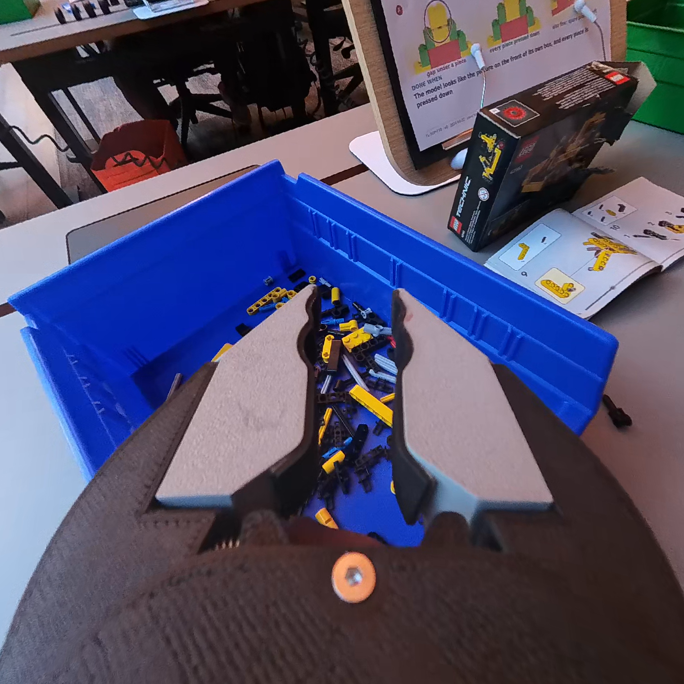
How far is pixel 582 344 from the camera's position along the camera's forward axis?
180 mm

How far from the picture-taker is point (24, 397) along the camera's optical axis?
1.054ft

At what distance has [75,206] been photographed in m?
0.49

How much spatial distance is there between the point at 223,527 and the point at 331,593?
0.02m

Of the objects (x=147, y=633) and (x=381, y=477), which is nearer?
(x=147, y=633)

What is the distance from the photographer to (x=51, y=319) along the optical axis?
0.26m

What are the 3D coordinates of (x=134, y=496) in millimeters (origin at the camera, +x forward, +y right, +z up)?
(67, -36, -27)

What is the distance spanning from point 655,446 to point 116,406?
1.145 ft

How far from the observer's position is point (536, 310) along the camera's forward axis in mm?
190

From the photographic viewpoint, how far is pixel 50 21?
121.9 cm

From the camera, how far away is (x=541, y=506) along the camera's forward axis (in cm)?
6.2

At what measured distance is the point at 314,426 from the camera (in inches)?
3.08

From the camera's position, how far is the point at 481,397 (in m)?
0.08

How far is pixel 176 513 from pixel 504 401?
0.227 ft

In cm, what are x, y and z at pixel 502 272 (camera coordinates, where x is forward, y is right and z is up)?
(33.0, 15.2, 6.5)

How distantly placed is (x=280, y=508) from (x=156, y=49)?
1.72 metres

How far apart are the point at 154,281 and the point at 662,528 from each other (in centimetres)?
37.5

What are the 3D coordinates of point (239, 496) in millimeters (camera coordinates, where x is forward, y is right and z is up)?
(66, -18, -27)

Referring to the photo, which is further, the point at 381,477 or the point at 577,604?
the point at 381,477

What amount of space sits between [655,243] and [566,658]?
40.8 cm
